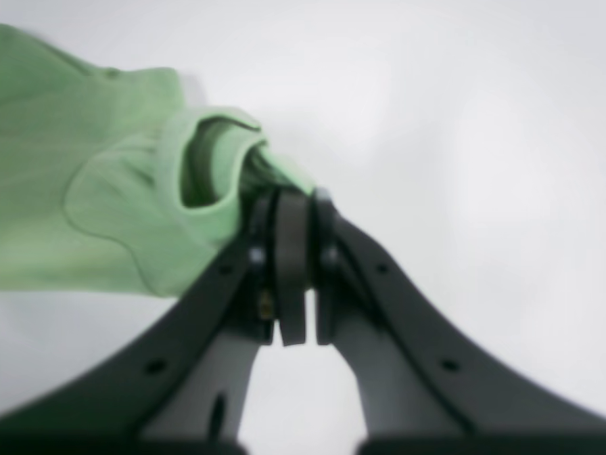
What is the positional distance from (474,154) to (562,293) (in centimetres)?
9.7

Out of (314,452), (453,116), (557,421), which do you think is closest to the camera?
(557,421)

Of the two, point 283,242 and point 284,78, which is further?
point 284,78

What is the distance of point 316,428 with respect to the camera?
188 millimetres

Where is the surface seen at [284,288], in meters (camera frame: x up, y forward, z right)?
(-0.015, 0.094, -0.005)

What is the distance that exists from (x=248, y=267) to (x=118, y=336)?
162 mm

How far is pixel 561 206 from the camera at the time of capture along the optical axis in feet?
0.732

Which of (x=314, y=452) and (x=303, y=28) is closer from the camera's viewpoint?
(x=314, y=452)

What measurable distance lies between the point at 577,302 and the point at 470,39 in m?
0.200

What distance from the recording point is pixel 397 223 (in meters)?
0.226

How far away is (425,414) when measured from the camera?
55 mm

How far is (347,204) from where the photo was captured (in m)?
0.233

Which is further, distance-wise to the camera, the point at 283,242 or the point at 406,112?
the point at 406,112

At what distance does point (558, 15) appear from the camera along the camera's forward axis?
0.282 metres

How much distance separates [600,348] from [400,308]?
7.56 inches

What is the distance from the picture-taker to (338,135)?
0.830ft

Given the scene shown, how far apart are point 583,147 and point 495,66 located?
8.2 cm

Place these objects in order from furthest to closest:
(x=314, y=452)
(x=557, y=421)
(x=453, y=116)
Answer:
(x=453, y=116), (x=314, y=452), (x=557, y=421)

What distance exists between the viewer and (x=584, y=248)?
0.698 ft

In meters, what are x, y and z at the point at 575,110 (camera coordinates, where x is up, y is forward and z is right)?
(0.079, 0.248, 0.184)

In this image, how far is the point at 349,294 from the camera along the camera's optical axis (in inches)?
3.39

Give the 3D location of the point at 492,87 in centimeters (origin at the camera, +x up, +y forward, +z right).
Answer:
(9.8, 25.9, 13.3)

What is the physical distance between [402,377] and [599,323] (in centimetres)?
20.0
